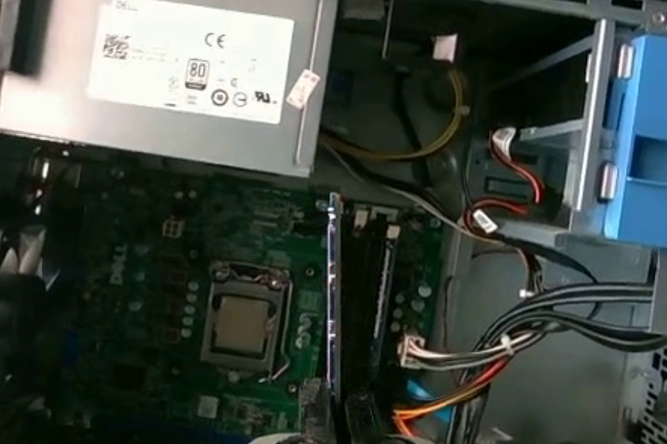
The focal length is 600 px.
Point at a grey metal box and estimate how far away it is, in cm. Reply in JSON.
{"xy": [158, 53], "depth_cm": 23.9}
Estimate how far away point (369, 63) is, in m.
0.39
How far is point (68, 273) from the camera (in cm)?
32.8
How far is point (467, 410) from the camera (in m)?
0.33
